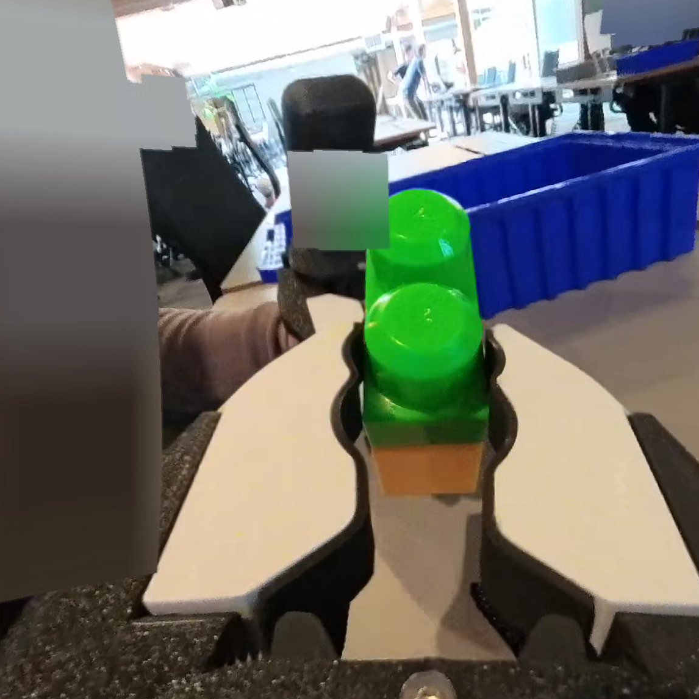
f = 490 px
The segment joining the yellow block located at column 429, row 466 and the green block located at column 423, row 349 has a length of 1.6 in.
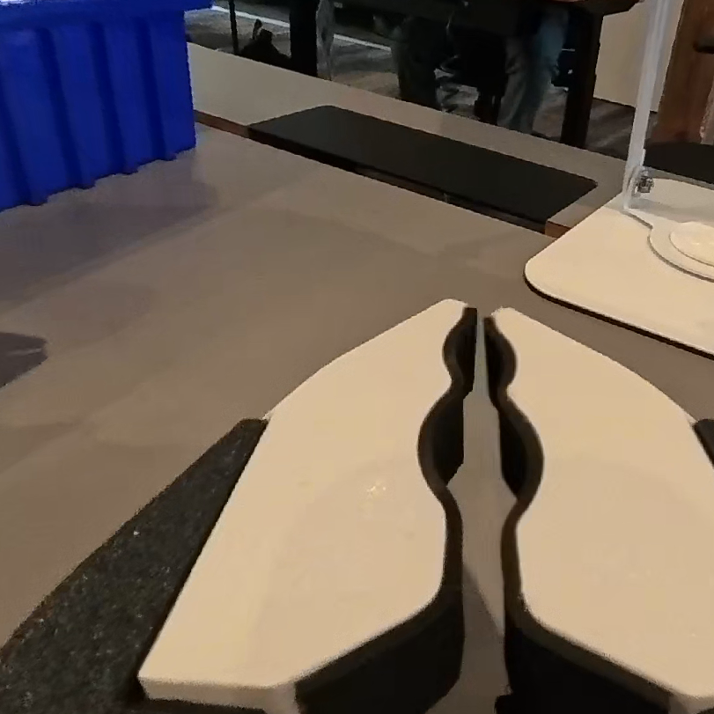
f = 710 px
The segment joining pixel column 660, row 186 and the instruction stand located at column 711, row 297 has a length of 6.6 in.
